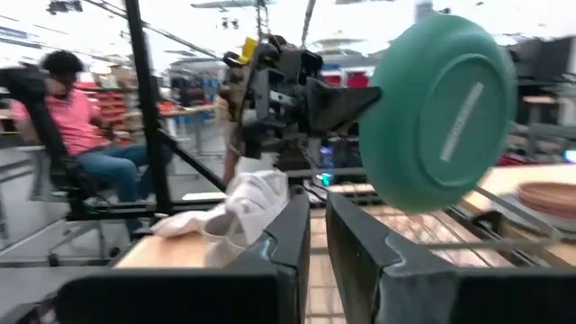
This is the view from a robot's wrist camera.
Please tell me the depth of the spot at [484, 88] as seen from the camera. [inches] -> 13.4in
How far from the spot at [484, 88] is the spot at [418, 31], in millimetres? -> 109mm
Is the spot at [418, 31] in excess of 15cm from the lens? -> yes
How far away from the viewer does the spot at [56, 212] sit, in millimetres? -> 3367mm
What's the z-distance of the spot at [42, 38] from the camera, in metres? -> 3.647m
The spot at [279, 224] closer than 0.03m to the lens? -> no
